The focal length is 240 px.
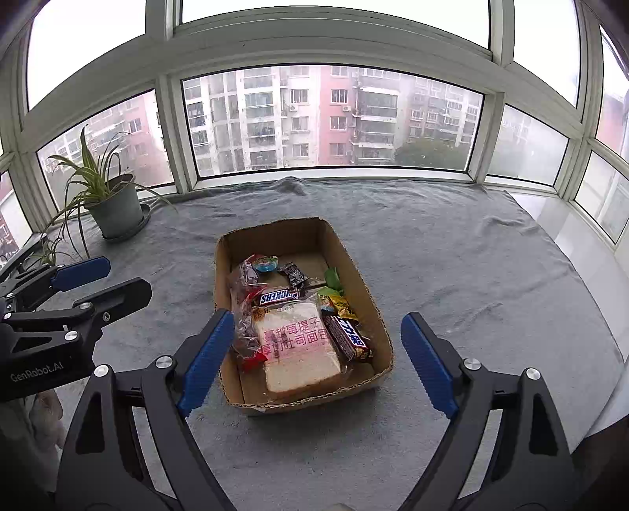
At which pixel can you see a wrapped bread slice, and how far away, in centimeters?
[299, 346], 23.7 centimeters

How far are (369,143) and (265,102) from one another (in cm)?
29.4

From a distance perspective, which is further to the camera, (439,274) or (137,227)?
(137,227)

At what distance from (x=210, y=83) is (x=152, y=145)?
23.4cm

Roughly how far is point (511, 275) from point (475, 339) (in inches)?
7.77

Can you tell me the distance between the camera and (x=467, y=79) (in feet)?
1.390

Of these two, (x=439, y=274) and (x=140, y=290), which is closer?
(x=140, y=290)

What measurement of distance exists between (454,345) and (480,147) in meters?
0.638

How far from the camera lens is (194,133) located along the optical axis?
0.514m

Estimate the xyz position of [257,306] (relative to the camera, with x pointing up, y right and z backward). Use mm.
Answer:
(-77, -77, -308)

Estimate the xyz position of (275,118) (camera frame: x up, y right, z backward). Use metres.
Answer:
(0.319, -0.099, -0.531)

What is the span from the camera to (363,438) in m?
0.196

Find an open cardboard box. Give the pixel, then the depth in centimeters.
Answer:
(366, 291), 27.3 centimeters

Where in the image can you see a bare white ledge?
(570,236)

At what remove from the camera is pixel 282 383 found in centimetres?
21.3

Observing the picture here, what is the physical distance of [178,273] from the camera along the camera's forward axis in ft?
1.218

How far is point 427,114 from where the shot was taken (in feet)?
1.793

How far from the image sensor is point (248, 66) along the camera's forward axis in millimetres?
412

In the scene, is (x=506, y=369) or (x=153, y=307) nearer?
(x=506, y=369)

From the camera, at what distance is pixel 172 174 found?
57.3cm

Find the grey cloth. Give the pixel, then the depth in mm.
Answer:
(472, 275), 368 mm

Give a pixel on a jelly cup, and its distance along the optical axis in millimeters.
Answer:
[266, 262], 356 millimeters

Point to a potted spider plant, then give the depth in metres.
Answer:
(114, 204), 0.384 metres
